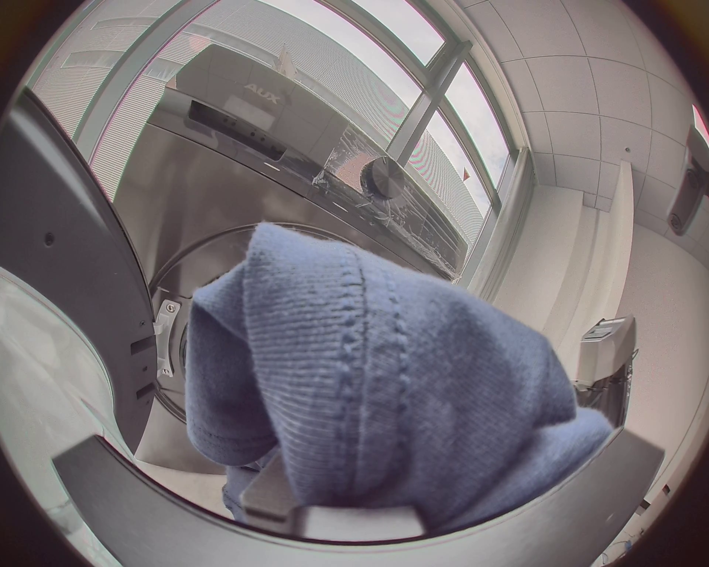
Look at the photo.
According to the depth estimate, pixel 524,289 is seventy-three inches from the camera.
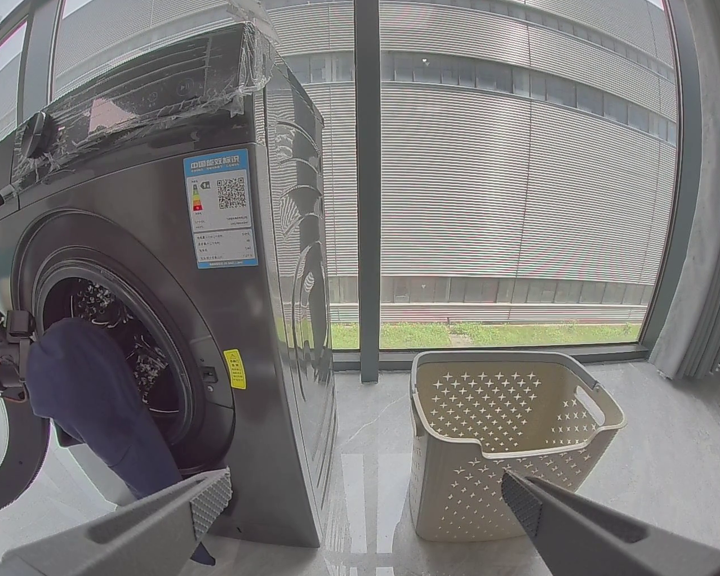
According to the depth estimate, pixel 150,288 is twelve inches from the camera.
